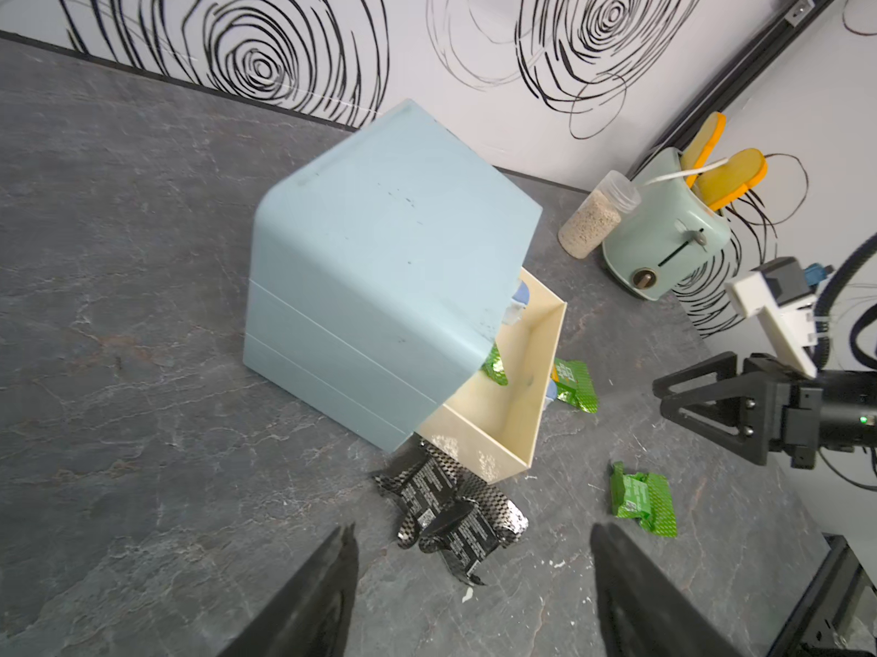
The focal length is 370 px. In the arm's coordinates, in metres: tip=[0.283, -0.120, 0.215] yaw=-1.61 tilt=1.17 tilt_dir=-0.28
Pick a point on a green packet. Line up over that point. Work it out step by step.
Green packet: pixel (571, 375)
Where the gripper would land: (315, 590)
Offset right in the picture ≈ 0.243 m
Offset up in the picture ≈ 0.210 m
Picture right, in the arm's axes = (cos(yaw), sin(yaw)) = (cos(-1.61), sin(-1.61)) = (-0.039, -0.999)
Picture up, in the arm's axes = (-sin(yaw), cos(yaw)) = (0.999, -0.039)
Move = offset right × picture right + offset up × picture up = 0.243 × (-0.039, -0.999) + 0.210 × (0.999, -0.039) = (0.200, -0.251) m
New position = tip + move = (0.283, -0.120) + (0.200, -0.251) = (0.483, -0.371) m
Length of the move = √(0.200² + (-0.251)²) = 0.321 m
Lined up before the move (within 0.02 m)? 0.321 ≥ 0.02, so no
